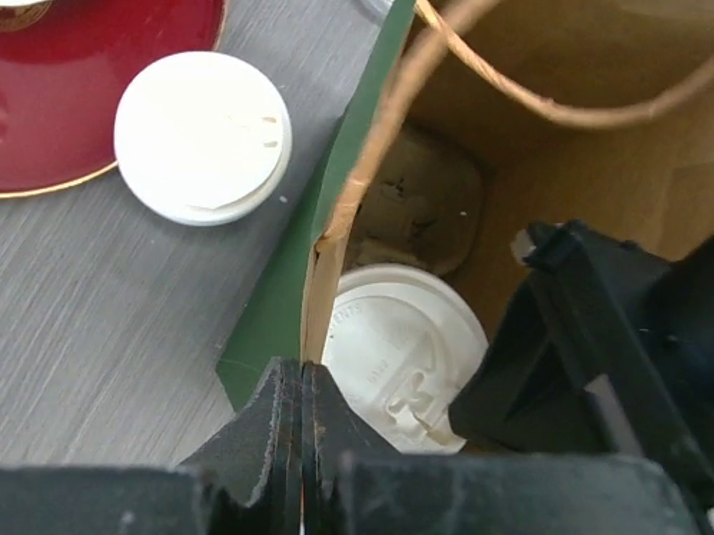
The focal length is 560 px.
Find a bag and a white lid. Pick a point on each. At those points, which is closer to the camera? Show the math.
Bag: at (604, 32), depth: about 23.0 cm
White lid: at (203, 126), depth: about 28.1 cm
Depths: 23.0 < 28.1
Closer: bag
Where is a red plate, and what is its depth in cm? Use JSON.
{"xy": [13, 122], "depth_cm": 37.3}
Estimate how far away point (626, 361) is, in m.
0.120
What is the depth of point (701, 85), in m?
0.206
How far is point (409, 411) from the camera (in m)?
0.227
